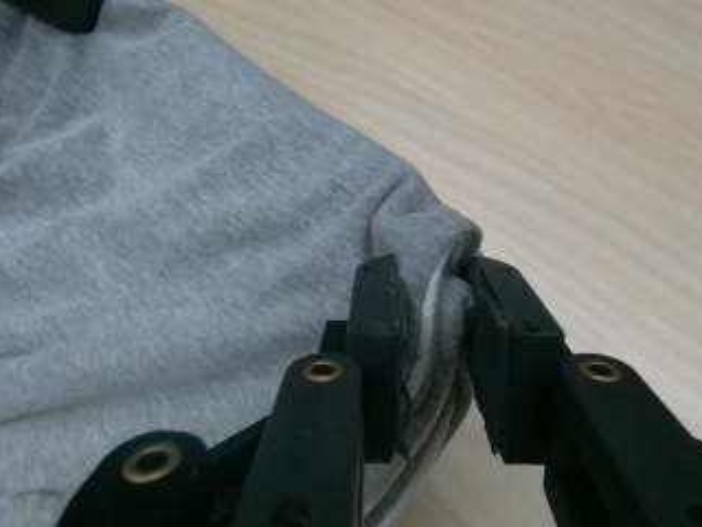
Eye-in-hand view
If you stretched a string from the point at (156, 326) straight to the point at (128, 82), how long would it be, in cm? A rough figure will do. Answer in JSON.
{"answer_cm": 11}
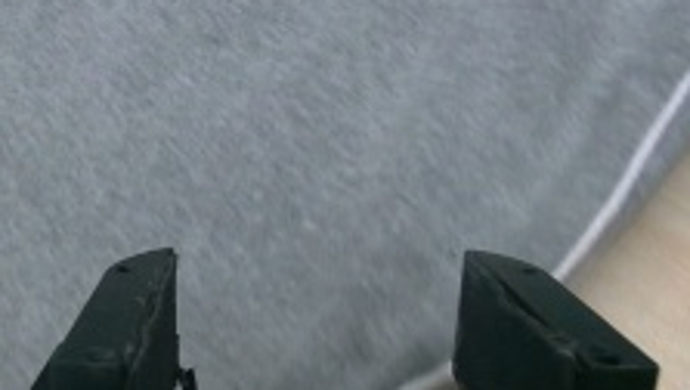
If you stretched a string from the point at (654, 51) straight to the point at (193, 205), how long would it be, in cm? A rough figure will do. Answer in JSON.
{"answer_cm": 12}
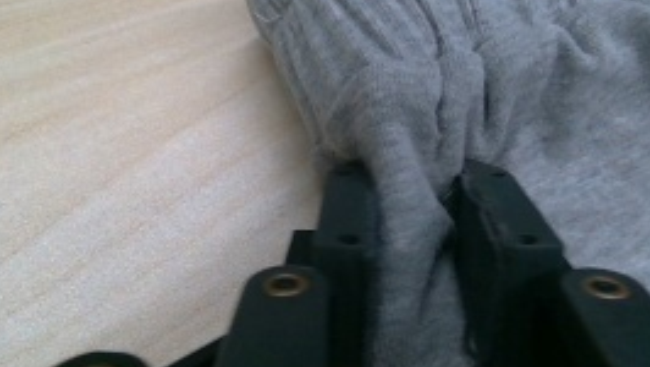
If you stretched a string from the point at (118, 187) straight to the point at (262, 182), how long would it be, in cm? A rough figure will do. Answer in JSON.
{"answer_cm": 3}
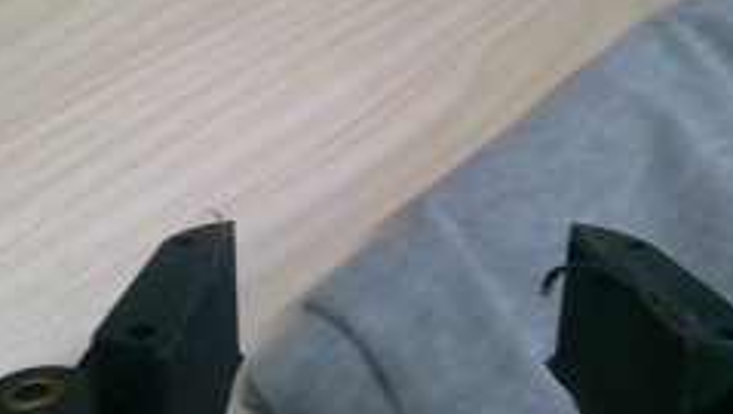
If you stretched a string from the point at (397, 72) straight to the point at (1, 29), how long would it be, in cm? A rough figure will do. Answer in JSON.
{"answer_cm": 11}
